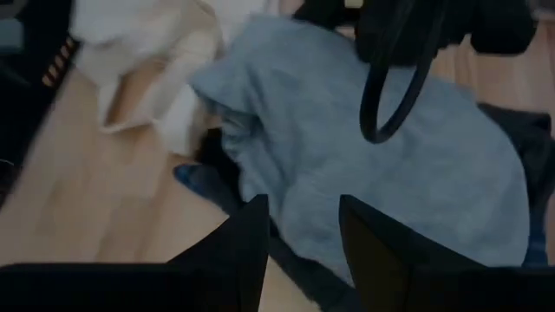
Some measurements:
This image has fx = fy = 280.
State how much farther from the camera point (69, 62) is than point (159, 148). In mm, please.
65 millimeters
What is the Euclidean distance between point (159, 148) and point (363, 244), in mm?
334 millimeters
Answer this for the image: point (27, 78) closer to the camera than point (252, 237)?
no
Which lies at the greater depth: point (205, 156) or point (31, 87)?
point (31, 87)
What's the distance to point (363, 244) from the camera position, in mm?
82 millimeters
